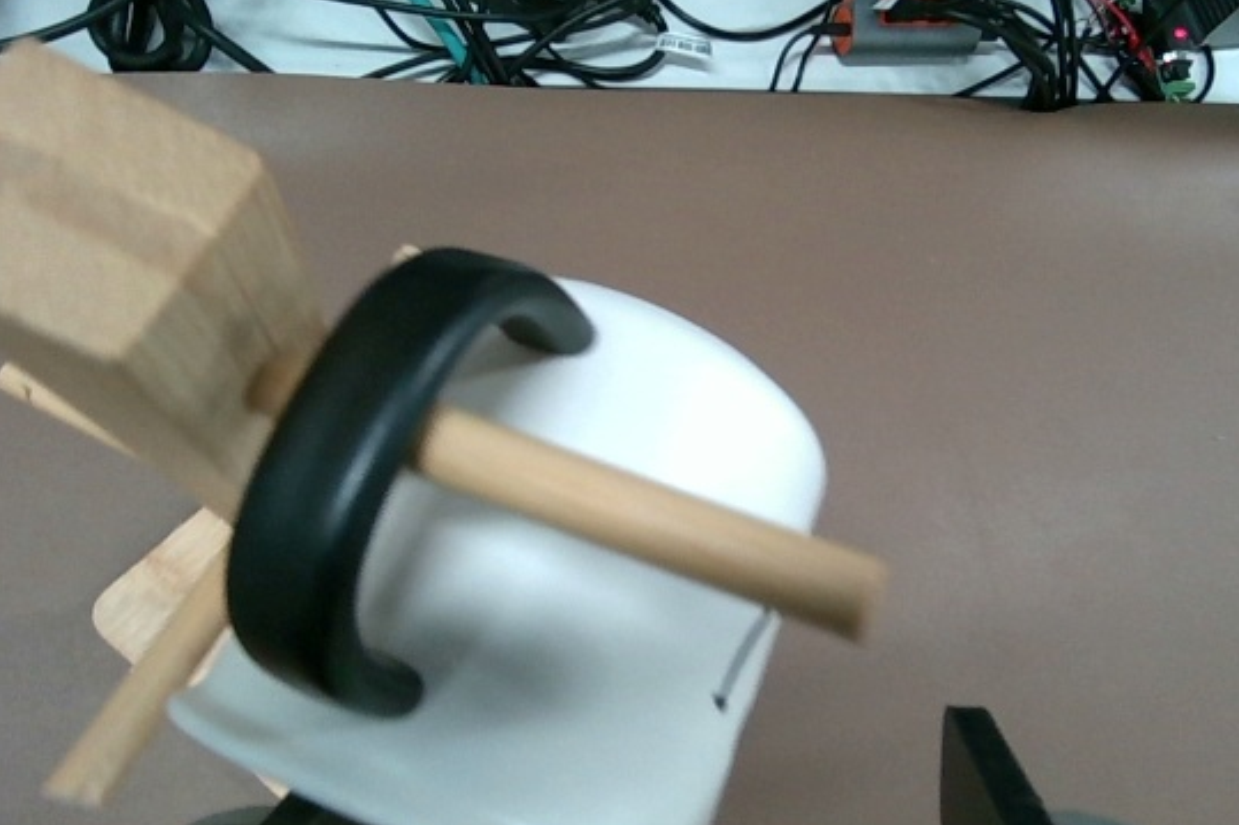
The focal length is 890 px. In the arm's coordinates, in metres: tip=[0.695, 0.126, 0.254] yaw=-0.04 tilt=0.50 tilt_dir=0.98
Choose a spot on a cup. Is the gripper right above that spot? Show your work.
Cup: pixel (522, 617)
Going straight down, the gripper lands at: (680, 755)
Gap right in the image ≈ -0.032 m
Gap up in the image ≈ 0.019 m
Image right, in the arm's axes = (cos(yaw), sin(yaw)) = (cos(-0.04), sin(-0.04)) = (0.999, -0.040)
Image up, in the arm's axes = (-sin(yaw), cos(yaw)) = (0.040, 0.999)
Move = gap right * image right + gap up * image up = -0.032 * (0.999, -0.040) + 0.019 * (0.040, 0.999) = (-0.031, 0.020) m
New position = tip + move = (0.695, 0.126) + (-0.031, 0.020) = (0.664, 0.146) m
Length of the move = sqrt((-0.031)^2 + 0.020^2) = 0.037 m
Lined up (within 0.02 m)? 0.037 >= 0.02, so no
